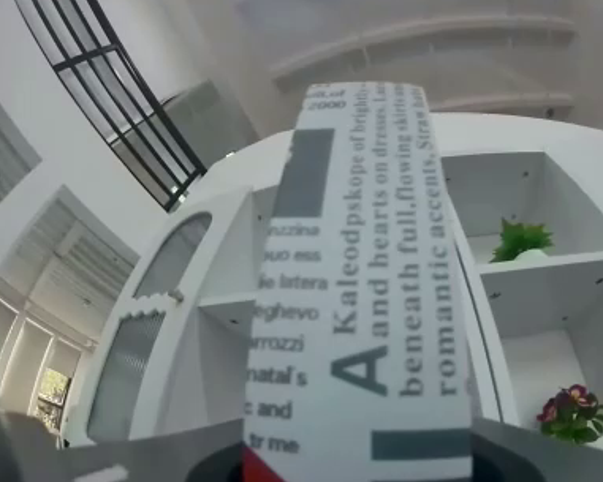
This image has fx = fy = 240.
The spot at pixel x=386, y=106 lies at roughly 11.0 cm from the camera.
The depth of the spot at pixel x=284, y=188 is 9.7 cm.
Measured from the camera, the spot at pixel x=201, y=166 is 271.9 cm away.
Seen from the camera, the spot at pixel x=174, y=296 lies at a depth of 38.6 cm.
